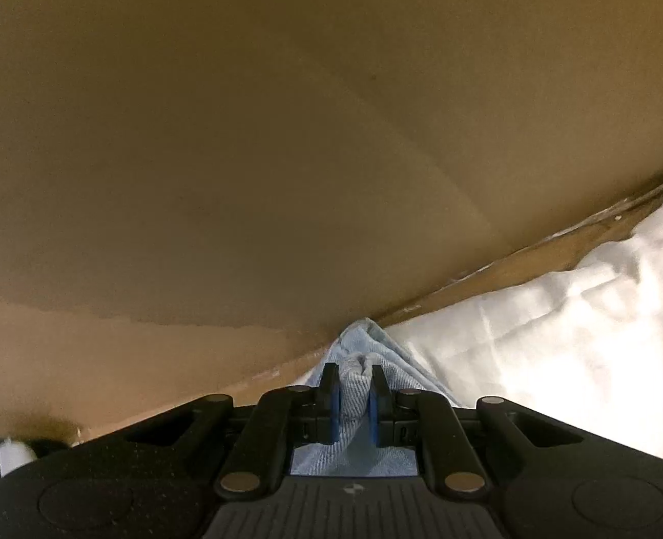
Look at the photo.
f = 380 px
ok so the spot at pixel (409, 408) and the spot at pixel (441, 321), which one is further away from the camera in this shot the spot at pixel (441, 321)
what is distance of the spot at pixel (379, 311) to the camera 188 millimetres
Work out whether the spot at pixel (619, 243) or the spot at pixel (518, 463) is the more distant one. the spot at pixel (619, 243)
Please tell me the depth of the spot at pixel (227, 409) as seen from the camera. 83 millimetres
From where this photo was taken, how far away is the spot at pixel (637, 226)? 122 millimetres
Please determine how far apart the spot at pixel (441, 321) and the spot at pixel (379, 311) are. 32 millimetres
